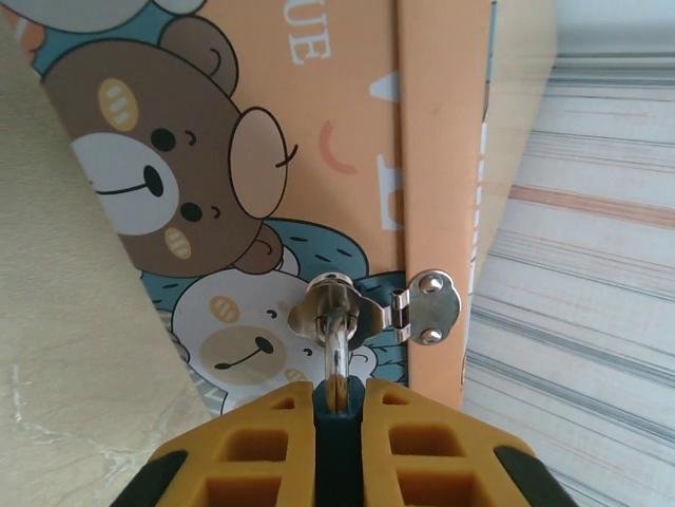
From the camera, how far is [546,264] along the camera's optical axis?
667 mm

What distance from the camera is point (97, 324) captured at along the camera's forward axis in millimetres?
165

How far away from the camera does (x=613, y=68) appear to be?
2.258ft

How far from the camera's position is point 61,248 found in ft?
0.481

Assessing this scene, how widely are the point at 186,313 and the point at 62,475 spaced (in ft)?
0.409

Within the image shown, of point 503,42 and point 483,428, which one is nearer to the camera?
point 483,428

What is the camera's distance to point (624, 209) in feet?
2.084

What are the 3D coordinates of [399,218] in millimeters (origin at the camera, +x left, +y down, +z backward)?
(-13, -6, -80)

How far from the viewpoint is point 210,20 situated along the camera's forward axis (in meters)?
0.064

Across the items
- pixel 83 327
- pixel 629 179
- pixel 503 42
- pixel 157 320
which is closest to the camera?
pixel 83 327

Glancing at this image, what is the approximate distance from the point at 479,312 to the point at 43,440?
2.131 feet

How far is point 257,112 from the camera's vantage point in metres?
0.072

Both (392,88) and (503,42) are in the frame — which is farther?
(503,42)

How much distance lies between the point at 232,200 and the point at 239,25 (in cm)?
3.2

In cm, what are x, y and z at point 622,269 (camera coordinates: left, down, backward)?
(-43.9, 2.9, -61.6)

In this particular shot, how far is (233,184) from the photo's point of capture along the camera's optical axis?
81 mm

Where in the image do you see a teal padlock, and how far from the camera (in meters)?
(340, 456), 0.073 meters

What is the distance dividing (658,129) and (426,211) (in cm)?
77.6
